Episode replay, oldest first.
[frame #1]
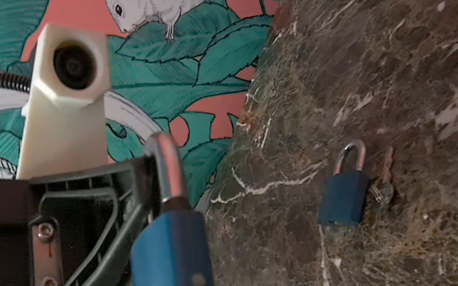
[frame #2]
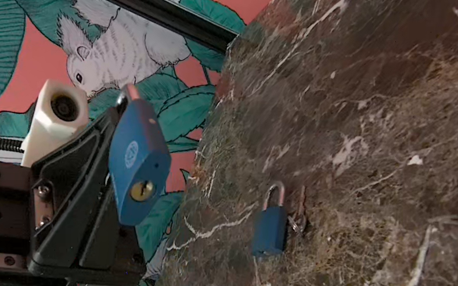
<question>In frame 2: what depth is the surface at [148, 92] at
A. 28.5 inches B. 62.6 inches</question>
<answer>A. 28.5 inches</answer>
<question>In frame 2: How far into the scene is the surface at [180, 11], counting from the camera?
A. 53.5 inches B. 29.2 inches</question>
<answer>B. 29.2 inches</answer>
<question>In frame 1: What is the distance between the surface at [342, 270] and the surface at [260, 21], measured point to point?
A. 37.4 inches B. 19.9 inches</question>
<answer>B. 19.9 inches</answer>
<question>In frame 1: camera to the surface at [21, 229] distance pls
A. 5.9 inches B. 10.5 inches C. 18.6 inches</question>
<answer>A. 5.9 inches</answer>
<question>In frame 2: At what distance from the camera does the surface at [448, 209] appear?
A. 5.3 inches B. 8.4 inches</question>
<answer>B. 8.4 inches</answer>
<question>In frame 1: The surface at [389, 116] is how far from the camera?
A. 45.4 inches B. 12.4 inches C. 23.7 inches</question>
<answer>B. 12.4 inches</answer>
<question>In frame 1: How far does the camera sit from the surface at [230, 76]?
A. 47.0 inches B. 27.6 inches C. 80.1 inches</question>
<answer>B. 27.6 inches</answer>
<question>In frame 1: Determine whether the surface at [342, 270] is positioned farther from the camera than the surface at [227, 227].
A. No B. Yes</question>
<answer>A. No</answer>
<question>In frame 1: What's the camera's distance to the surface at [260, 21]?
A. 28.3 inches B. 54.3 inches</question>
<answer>A. 28.3 inches</answer>
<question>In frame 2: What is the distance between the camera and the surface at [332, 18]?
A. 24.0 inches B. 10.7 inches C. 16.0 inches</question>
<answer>C. 16.0 inches</answer>
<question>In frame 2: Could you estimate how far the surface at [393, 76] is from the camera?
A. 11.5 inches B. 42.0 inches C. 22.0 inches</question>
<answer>A. 11.5 inches</answer>
